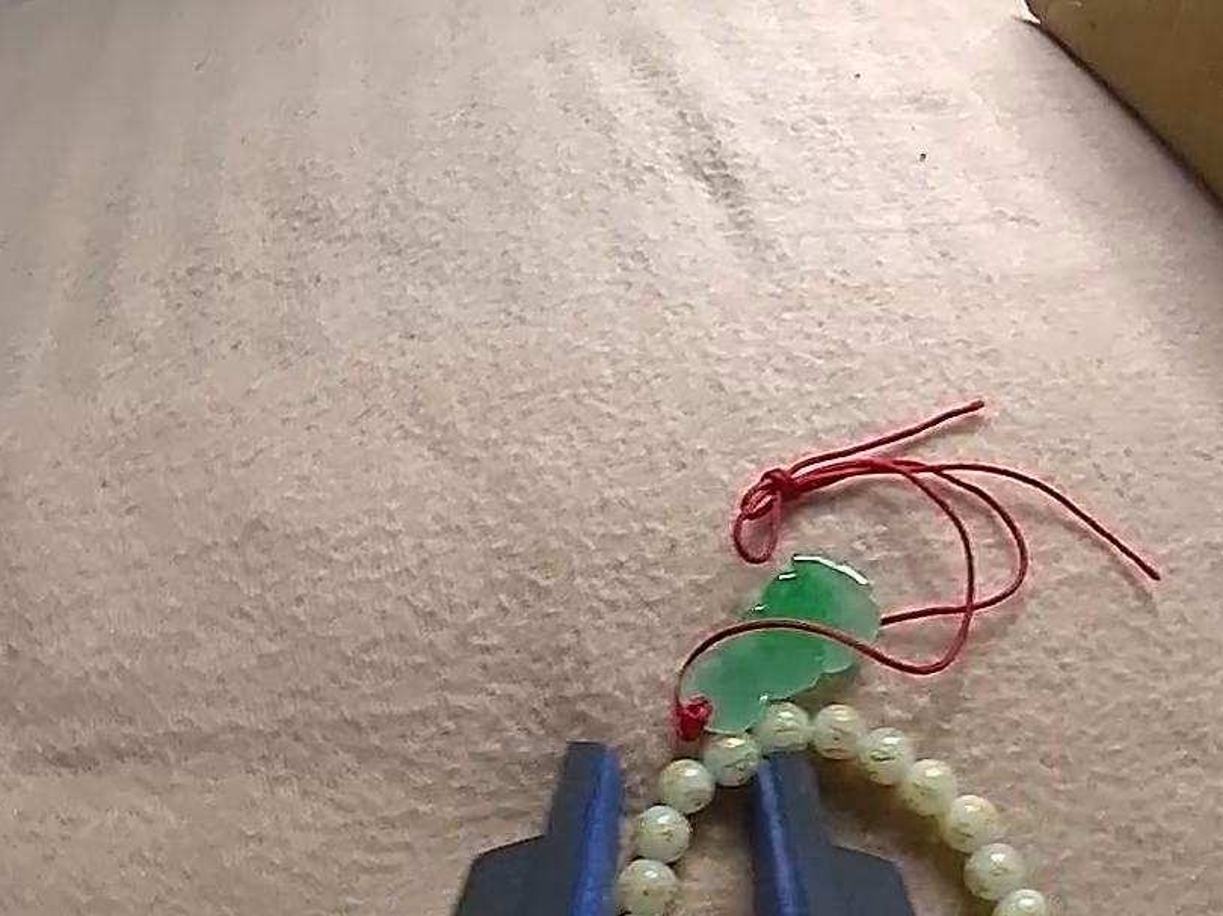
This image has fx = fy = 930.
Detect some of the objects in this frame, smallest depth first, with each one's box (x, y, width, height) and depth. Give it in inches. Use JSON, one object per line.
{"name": "white pearl bead", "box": [963, 842, 64, 62], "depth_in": 4.5}
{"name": "white pearl bead", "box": [633, 804, 57, 59], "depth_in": 4.5}
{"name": "white pearl bead", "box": [939, 794, 65, 60], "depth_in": 4.6}
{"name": "white pearl bead", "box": [657, 758, 59, 60], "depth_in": 4.6}
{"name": "white pearl bead", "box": [898, 759, 59, 60], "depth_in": 4.6}
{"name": "white pearl bead", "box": [701, 733, 60, 55], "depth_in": 4.7}
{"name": "white pearl bead", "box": [858, 727, 58, 59], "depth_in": 4.7}
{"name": "white pearl bead", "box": [753, 702, 59, 51], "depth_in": 4.7}
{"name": "white pearl bead", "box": [811, 703, 56, 58], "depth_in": 4.8}
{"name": "green jade pendant", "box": [682, 555, 198, 178], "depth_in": 4.9}

